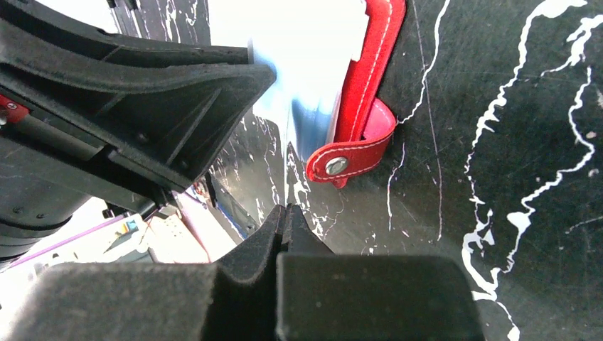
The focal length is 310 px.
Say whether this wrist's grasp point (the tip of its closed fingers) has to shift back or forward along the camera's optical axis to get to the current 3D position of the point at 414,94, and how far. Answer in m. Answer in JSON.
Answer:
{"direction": "back", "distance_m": 0.028}

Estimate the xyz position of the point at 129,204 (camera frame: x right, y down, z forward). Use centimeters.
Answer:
(-8.3, 1.5, 14.7)

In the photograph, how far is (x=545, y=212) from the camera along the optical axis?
3.89 inches

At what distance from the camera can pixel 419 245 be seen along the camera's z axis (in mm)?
153

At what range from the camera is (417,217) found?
0.147 m

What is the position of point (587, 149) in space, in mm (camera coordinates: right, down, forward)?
(79, -7, 84)

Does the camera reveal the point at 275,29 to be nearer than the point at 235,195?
Yes

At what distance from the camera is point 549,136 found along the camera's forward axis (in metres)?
0.090

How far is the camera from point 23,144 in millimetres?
107

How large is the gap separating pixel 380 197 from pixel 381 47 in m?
0.076

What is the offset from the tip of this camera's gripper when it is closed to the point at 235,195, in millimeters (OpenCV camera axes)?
(-75, 9, 231)

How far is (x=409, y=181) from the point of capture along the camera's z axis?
0.142 meters

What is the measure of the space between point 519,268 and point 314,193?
0.128 meters

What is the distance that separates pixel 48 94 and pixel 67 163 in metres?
0.028

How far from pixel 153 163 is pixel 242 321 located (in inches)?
4.53

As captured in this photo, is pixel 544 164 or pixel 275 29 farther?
pixel 275 29

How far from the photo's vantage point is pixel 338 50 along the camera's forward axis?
0.134 m

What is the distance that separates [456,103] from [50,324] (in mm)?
119

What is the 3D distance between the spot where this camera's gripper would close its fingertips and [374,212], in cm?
5.3

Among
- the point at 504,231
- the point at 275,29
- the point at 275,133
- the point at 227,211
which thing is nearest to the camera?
the point at 504,231

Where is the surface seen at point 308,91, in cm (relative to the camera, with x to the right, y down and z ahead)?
(0.4, -4.2, 15.7)

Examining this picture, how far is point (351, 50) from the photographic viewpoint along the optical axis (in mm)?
129

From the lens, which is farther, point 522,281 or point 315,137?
point 315,137

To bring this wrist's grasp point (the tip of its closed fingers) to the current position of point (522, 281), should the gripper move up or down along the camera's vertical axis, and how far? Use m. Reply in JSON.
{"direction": "down", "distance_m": 0.023}

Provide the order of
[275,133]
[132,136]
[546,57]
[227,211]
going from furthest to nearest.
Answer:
[227,211] > [275,133] > [132,136] > [546,57]

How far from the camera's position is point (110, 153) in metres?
0.132
